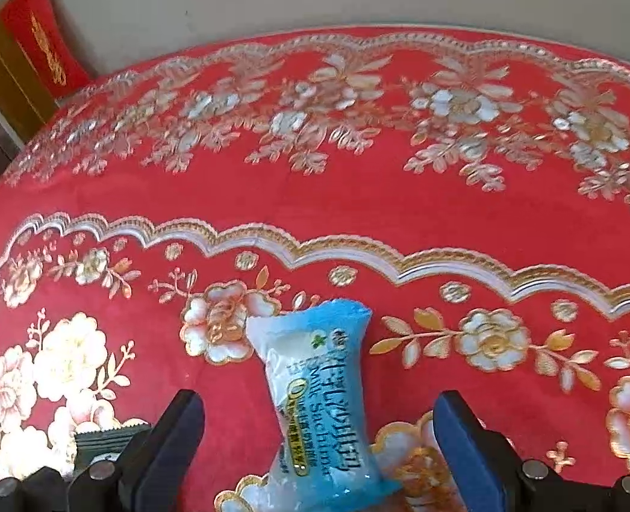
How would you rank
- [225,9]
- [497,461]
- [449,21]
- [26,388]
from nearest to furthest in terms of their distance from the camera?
[497,461] → [26,388] → [449,21] → [225,9]

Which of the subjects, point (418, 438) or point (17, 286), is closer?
point (418, 438)

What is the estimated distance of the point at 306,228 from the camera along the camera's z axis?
19.1cm

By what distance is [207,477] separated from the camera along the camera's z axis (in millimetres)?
125

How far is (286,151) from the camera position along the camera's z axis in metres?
0.234

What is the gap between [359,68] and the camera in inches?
11.33

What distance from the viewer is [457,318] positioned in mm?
145

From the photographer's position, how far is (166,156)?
0.268 m

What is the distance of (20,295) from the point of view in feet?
0.721

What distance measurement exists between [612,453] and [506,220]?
0.120m

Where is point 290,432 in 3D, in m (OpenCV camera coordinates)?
(-0.008, 0.057, 0.110)

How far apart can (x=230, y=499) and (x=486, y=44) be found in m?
0.397

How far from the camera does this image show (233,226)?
203mm

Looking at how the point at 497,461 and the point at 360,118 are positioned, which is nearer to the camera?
the point at 497,461

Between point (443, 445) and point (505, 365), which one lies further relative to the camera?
point (505, 365)

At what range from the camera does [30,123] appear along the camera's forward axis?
0.556 m

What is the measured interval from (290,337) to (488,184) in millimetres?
134

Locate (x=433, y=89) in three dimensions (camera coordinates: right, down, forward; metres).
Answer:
(0.087, -0.127, 0.249)

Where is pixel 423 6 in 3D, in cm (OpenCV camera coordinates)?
(11.5, -27.3, 32.4)

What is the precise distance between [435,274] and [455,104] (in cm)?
14.5

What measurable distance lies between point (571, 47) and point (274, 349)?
40.8cm

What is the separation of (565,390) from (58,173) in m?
0.445

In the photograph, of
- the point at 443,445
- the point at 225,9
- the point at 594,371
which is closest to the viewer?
the point at 443,445
